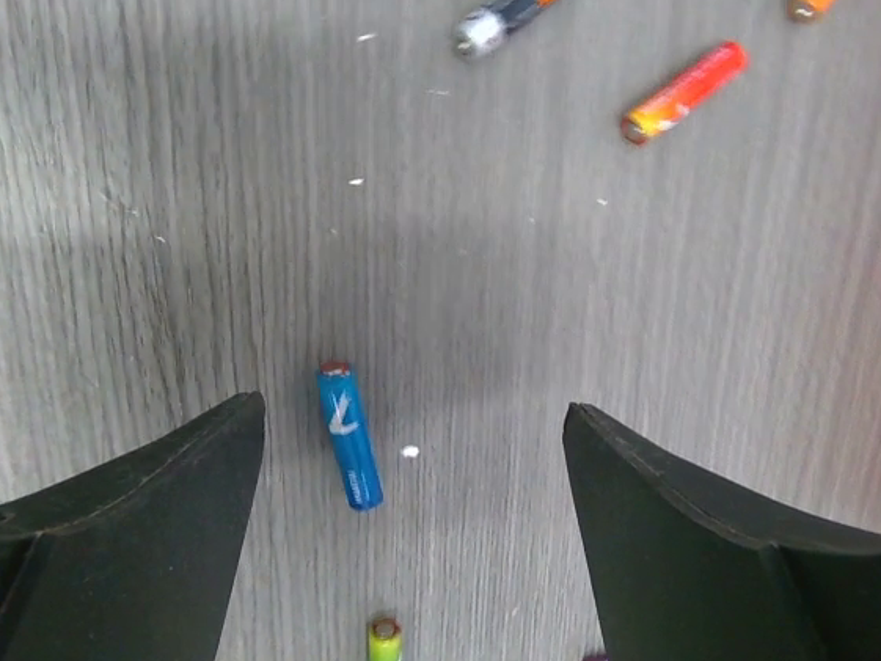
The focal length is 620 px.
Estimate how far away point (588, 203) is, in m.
0.186
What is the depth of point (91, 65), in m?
0.129
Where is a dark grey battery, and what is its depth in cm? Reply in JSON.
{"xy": [481, 32], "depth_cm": 15.1}
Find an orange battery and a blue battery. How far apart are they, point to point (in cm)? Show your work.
Orange battery: at (723, 63), depth ≈ 18.1 cm
Blue battery: at (343, 407), depth ≈ 16.4 cm
Difference across the image ≈ 14.9 cm
Depth difference = 18.1 − 16.4 = 1.7 cm
Straight-line distance = √(difference across the image² + depth difference²) = √(14.9² + 1.7²) = 15.0 cm
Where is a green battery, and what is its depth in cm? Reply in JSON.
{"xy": [383, 628], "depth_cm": 19.3}
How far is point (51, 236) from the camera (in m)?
0.135
